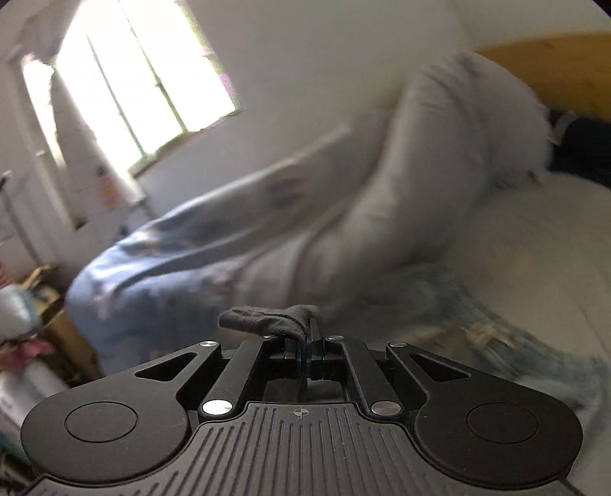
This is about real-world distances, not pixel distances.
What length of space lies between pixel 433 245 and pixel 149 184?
986 millimetres

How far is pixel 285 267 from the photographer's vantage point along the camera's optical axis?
19.95 inches

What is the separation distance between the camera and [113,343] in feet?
1.874

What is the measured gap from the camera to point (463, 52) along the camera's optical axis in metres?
0.513

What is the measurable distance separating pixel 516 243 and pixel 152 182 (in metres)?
1.146

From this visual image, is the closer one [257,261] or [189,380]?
[189,380]

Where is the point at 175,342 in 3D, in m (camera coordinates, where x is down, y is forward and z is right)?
(0.169, 0.512, -0.246)

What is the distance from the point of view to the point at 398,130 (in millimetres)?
537

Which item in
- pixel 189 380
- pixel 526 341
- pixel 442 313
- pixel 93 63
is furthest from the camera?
pixel 93 63

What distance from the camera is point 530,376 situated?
24.1 centimetres

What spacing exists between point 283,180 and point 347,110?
52.0 cm

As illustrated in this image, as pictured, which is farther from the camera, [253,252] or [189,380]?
[253,252]

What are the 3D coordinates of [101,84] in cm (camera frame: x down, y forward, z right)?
(-71.8, 83.0, -83.8)

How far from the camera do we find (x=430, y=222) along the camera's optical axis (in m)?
0.488

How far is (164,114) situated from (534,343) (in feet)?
4.220

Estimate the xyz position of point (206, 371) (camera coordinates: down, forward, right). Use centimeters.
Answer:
(3.3, 7.6, -2.7)

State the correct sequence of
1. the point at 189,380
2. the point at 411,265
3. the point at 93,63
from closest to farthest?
1. the point at 189,380
2. the point at 411,265
3. the point at 93,63

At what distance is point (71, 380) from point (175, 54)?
1.400 m

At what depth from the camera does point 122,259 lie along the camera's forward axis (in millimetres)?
659

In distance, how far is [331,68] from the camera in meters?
0.894

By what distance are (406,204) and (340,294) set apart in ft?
0.620

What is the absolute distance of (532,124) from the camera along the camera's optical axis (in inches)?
19.19
